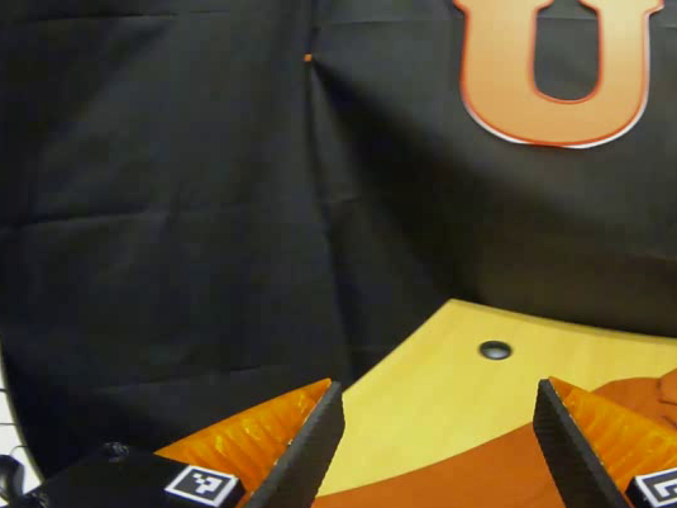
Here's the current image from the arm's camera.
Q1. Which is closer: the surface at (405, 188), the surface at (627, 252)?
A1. the surface at (627, 252)

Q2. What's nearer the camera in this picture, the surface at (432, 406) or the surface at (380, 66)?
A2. the surface at (432, 406)

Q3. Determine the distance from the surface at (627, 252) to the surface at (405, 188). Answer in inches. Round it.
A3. around 15 inches

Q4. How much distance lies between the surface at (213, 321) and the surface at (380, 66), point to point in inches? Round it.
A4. around 22 inches

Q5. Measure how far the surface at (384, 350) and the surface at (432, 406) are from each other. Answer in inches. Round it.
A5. around 14 inches

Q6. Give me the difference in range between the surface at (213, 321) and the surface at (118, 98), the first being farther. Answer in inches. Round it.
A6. around 5 inches

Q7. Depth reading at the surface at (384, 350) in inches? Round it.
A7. around 32 inches

